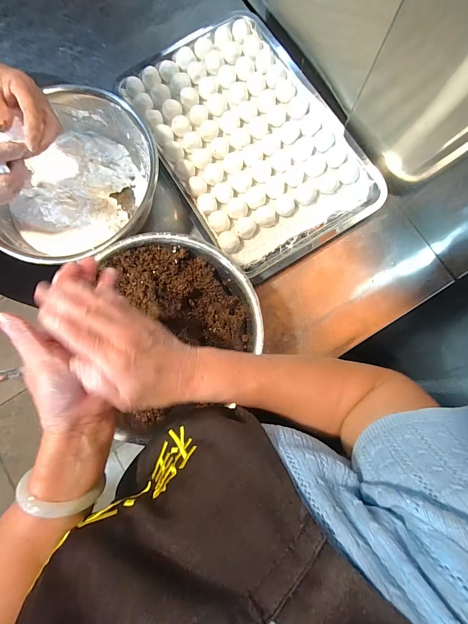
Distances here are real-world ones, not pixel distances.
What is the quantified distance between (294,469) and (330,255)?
0.369m

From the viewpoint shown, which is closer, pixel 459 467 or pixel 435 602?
pixel 435 602

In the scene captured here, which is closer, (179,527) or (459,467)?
(459,467)

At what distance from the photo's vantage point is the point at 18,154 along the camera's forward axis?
1.137 ft

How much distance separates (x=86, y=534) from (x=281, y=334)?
0.334 meters

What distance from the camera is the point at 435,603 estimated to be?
0.386ft

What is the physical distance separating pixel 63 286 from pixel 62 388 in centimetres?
8.4

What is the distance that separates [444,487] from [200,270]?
0.341 meters

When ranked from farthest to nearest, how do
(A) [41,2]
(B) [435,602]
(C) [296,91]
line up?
(A) [41,2]
(C) [296,91]
(B) [435,602]

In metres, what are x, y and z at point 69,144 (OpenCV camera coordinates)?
(-0.263, -0.270, 0.475)

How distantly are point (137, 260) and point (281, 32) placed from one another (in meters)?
0.496

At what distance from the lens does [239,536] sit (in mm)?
168

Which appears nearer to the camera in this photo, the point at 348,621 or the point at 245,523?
the point at 348,621

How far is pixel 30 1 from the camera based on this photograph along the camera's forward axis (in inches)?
21.87

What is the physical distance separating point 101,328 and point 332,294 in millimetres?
351

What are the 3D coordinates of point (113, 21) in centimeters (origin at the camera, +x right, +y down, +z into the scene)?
(-22.7, -55.1, 55.5)

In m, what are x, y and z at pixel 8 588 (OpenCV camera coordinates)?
(-0.169, 0.208, 0.233)

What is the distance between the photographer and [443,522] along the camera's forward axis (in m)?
0.135

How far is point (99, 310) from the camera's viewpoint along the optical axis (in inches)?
10.02

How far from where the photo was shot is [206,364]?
272 millimetres

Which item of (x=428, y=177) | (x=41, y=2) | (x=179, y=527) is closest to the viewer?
(x=179, y=527)

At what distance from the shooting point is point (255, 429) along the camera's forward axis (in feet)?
0.730

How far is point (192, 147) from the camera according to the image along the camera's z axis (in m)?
0.498
